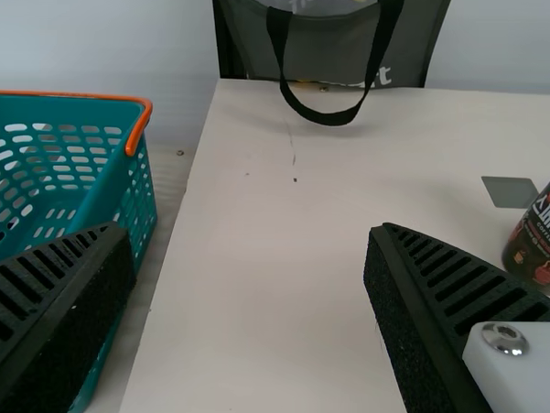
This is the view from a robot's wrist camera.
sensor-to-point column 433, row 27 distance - 464mm
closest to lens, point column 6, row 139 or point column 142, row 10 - Point column 6, row 139
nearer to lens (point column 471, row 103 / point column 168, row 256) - Point column 168, row 256
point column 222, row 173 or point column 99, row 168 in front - Point column 222, row 173
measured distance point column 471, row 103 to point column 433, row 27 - 145mm
